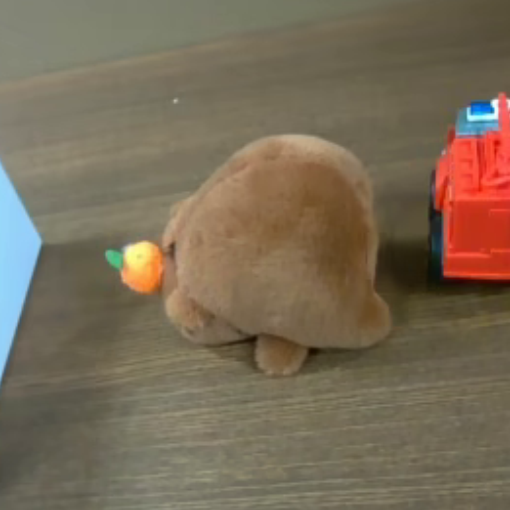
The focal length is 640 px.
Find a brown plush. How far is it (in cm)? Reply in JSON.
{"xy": [272, 235], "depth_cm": 24.9}
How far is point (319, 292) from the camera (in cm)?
25.9
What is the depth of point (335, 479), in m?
0.252
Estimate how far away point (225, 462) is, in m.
0.265
